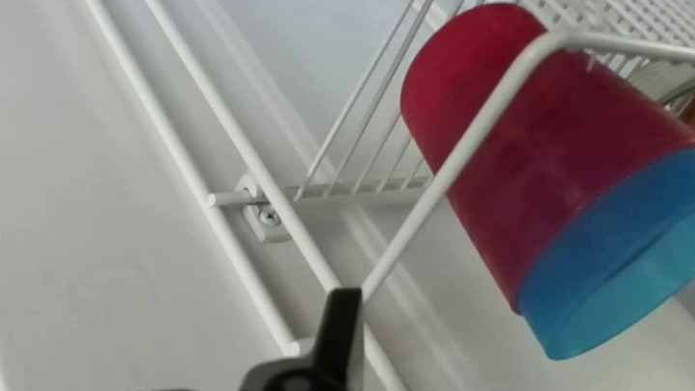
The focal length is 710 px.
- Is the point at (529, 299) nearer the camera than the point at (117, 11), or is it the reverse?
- the point at (529, 299)
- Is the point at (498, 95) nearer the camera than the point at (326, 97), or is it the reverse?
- the point at (498, 95)
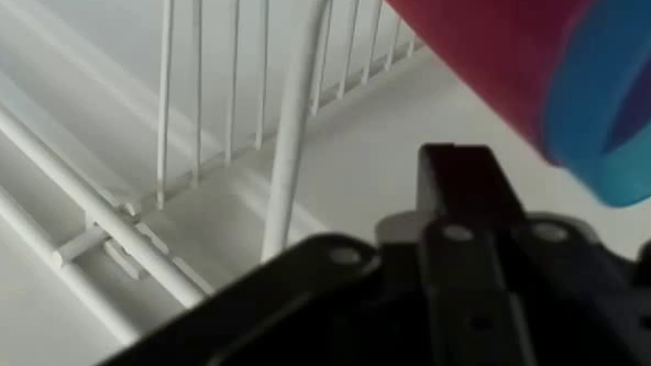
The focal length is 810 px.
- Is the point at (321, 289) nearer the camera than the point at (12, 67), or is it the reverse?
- the point at (321, 289)
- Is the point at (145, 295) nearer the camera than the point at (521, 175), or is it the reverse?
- the point at (145, 295)
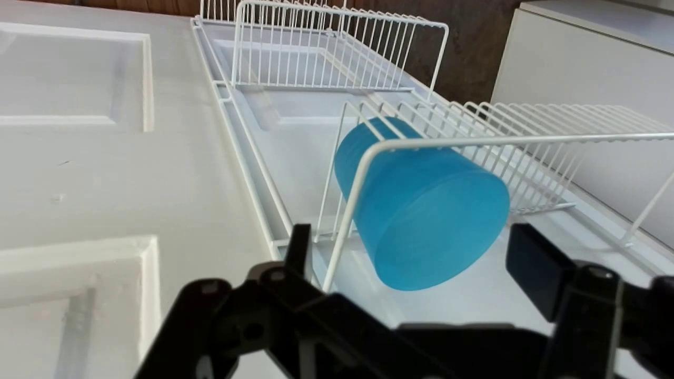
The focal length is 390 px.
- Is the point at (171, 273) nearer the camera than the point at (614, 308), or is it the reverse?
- the point at (614, 308)
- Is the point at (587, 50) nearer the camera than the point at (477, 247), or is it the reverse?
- the point at (477, 247)
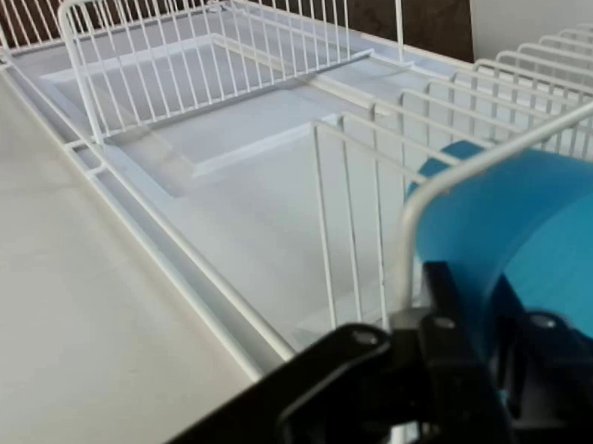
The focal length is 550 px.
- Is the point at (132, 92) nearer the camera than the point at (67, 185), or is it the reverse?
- the point at (67, 185)
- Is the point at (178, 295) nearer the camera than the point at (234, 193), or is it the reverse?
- the point at (178, 295)
